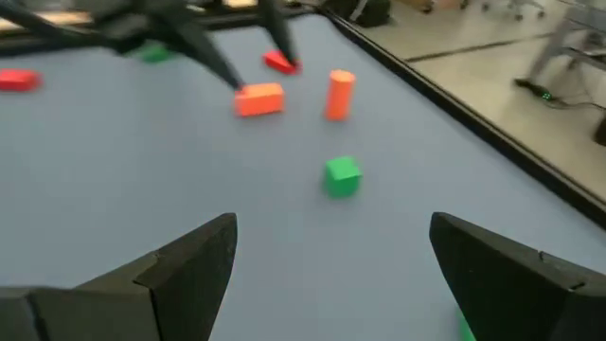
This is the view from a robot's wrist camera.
To grab the green block at (344, 173), do I steer left or right?
[A] left [B] right
[B]
Relative move from jaws to the red block at (270, 58)?
[A] left 68 millimetres, then down 54 millimetres, then forward 436 millimetres [B] left 68 millimetres, then up 54 millimetres, then forward 436 millimetres [C] right 68 millimetres, then up 54 millimetres, then forward 436 millimetres [D] right 68 millimetres, then down 54 millimetres, then forward 436 millimetres
[B]
In the approach direction, what's the distance between the fingertips and the green block at (344, 173)?
[A] 199 millimetres [B] 797 millimetres [C] 398 millimetres [D] 1595 millimetres
[A]
